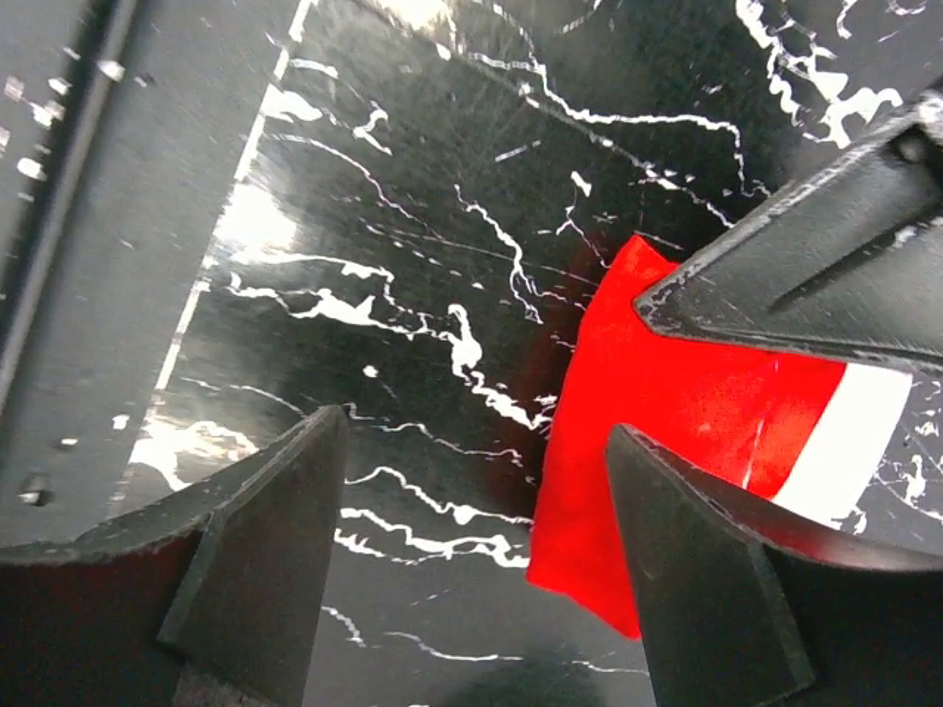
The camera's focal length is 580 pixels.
### Question for the scene: gripper goes 0.03 m ahead in its facing direction — is the red fabric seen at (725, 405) still beyond it?
No

### Looking at the gripper, is the red fabric off to its left or its right?
Going by the photo, right.

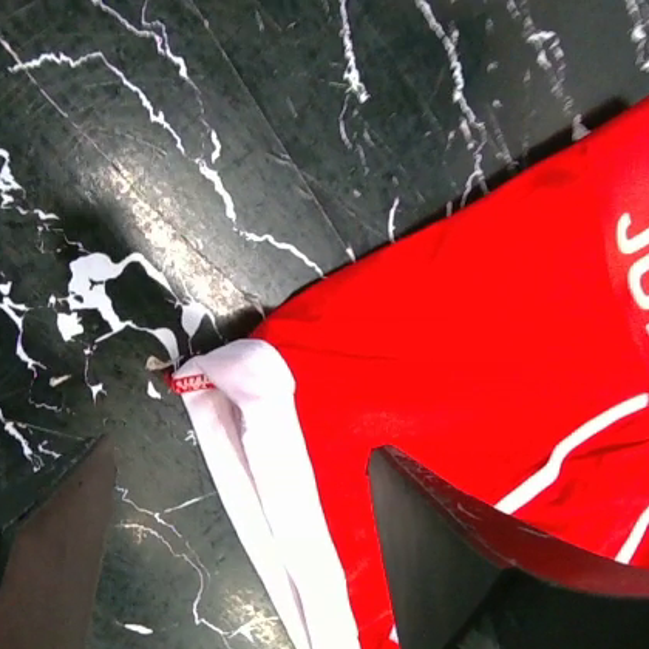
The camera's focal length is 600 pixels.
### Question for the scene: gripper goes 0.09 m ahead in its facing direction — is the red fabric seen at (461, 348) still beyond it?
No

### Looking at the gripper, is the red fabric off to its left or its right?
Going by the photo, right.

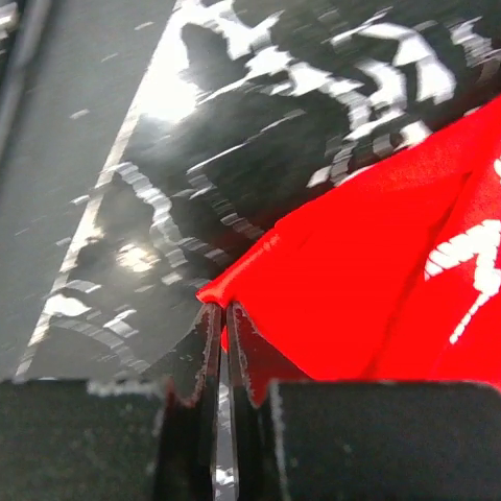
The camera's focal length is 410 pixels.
### Looking at the gripper, is the red fabric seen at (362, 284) off to its left or its right?
Going by the photo, right.

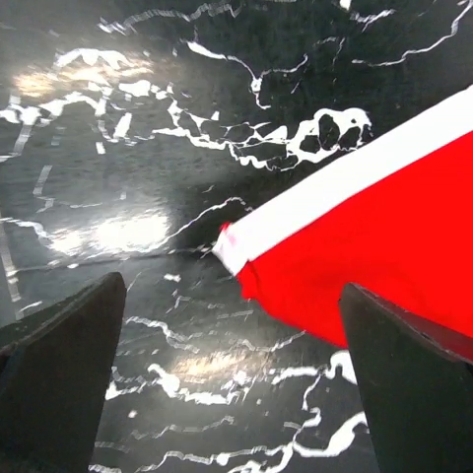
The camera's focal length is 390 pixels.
### Looking at the gripper, is the fabric seen at (424, 217) off to its left or its right?
Going by the photo, right.

